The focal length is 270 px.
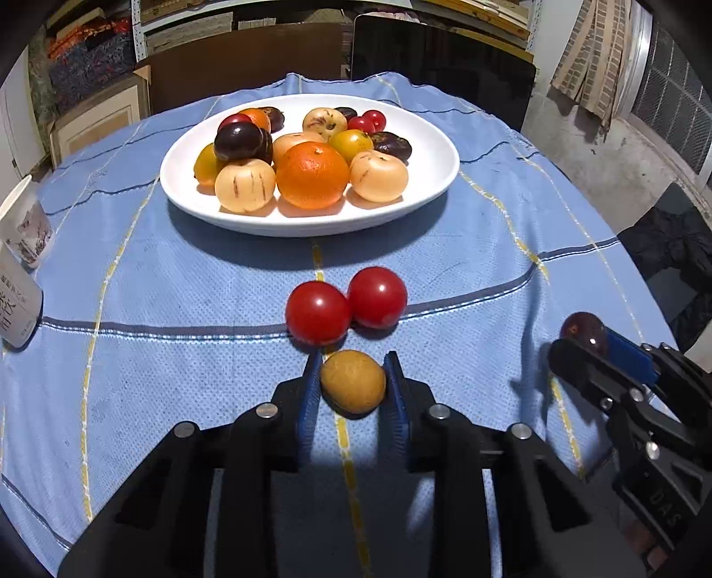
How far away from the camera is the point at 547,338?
5.11 inches

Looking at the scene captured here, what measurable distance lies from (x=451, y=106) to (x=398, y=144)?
29.5cm

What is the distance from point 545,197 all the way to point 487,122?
190 millimetres

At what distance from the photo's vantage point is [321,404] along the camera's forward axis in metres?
0.119

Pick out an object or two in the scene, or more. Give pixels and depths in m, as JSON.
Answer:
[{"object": "bench", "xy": [134, 378], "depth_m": 0.110}, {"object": "small yellow-brown fruit", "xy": [353, 381], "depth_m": 0.104}, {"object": "white plate", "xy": [427, 196], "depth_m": 0.152}]

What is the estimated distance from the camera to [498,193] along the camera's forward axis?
0.685ft

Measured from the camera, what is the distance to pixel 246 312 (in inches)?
5.55

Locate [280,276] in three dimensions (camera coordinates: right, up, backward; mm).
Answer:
(-42, 10, -157)

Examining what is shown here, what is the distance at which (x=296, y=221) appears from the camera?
5.15 inches

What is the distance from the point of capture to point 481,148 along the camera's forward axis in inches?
11.05

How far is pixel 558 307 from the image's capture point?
0.160m

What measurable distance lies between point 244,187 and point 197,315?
8.0 cm

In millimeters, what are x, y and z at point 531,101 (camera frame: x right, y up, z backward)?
(1040, 1110, -1028)

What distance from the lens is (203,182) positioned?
0.569 ft

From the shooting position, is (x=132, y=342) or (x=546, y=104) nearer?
(x=132, y=342)

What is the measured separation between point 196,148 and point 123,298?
0.519ft

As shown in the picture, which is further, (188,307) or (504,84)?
(504,84)

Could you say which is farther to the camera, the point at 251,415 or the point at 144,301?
the point at 144,301
